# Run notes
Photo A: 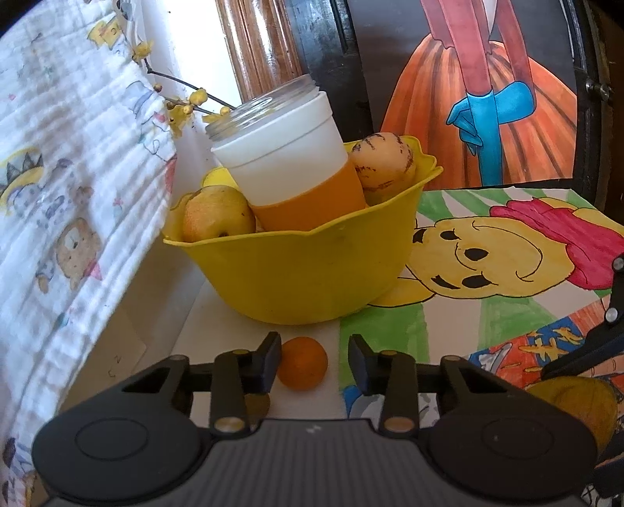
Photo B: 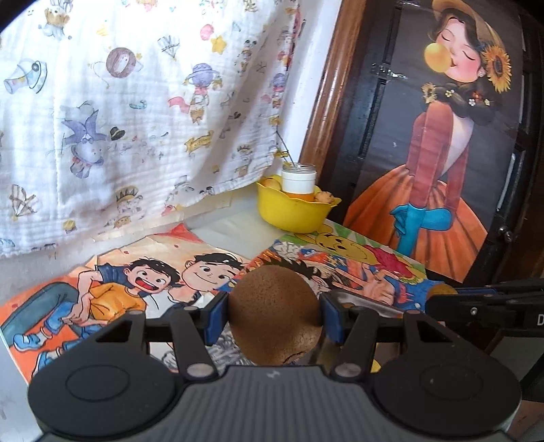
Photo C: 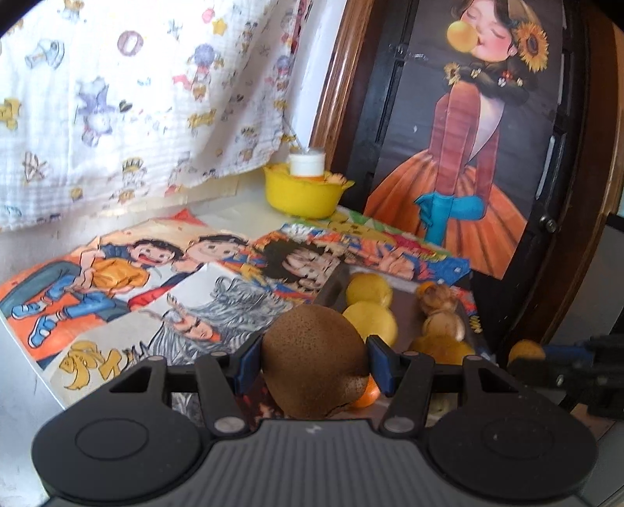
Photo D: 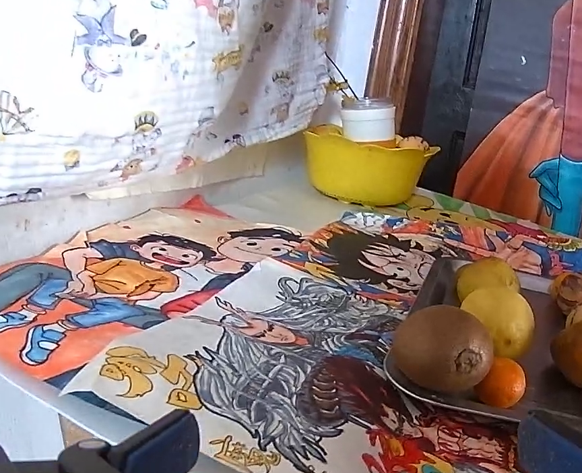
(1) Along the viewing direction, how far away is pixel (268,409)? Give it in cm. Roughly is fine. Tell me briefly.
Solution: About 24 cm from the camera.
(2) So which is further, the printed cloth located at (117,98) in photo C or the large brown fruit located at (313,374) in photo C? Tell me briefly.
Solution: the printed cloth
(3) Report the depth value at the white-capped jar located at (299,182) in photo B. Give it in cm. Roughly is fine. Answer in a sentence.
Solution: It's roughly 57 cm from the lens.
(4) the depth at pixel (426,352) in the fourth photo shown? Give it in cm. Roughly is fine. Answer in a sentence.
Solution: It's 26 cm away.
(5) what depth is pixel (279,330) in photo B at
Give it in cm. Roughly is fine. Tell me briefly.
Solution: Around 13 cm.
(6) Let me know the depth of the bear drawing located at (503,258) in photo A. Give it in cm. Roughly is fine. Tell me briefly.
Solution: 23 cm or so.
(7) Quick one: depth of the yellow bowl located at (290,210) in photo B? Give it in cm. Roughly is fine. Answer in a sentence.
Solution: I'd estimate 56 cm.
